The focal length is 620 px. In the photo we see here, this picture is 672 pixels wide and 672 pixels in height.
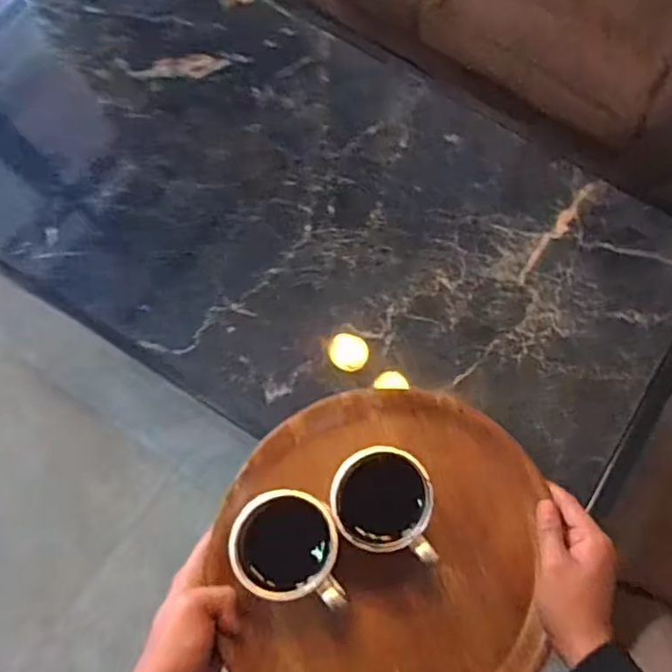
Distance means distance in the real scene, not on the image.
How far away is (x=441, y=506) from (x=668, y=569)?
2.153ft

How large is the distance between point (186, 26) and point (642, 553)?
46.68 inches

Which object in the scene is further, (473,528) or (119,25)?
(119,25)

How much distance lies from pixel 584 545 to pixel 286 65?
905 mm

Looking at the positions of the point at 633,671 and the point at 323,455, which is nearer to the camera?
the point at 633,671

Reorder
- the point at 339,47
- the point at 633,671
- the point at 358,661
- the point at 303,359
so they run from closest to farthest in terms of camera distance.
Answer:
the point at 633,671
the point at 358,661
the point at 303,359
the point at 339,47

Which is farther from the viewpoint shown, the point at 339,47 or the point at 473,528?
the point at 339,47

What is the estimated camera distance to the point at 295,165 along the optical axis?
101.8 centimetres

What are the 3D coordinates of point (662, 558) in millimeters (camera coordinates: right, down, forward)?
(548, 374, 945)

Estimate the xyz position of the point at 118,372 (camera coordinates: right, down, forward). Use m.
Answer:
(-0.457, 0.085, 1.419)

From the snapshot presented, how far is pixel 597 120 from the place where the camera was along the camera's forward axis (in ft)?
3.725

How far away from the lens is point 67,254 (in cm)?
101.8

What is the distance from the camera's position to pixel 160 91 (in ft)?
3.565

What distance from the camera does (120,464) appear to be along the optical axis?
4.693 feet

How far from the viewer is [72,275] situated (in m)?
1.010

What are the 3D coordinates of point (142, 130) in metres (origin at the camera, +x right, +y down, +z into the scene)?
(-0.299, -0.327, 1.066)

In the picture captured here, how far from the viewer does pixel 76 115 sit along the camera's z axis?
1.083 meters

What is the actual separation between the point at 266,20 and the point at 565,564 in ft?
3.299

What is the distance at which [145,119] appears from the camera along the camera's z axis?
1072 mm

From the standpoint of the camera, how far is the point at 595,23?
1.323 meters

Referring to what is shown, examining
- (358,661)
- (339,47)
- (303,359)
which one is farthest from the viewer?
(339,47)

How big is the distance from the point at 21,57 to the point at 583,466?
110.5 cm

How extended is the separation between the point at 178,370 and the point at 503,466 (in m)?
0.546
